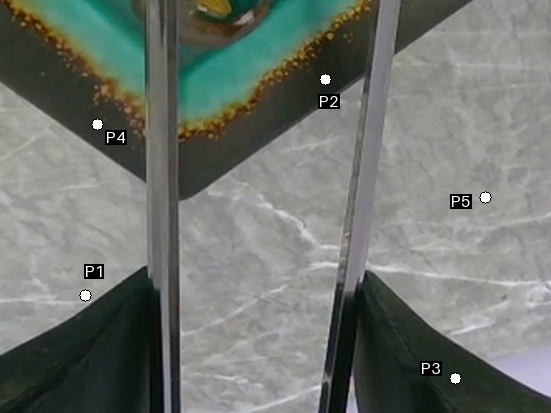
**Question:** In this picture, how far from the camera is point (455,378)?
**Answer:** 0.077 m

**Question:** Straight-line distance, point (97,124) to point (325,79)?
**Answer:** 0.092 m

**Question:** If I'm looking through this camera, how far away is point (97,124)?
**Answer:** 0.257 m

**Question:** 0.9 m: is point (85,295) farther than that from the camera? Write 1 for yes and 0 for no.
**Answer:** 0

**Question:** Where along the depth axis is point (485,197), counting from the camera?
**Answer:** 0.362 m

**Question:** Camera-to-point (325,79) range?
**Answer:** 0.259 m

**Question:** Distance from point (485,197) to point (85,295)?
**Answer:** 0.229 m

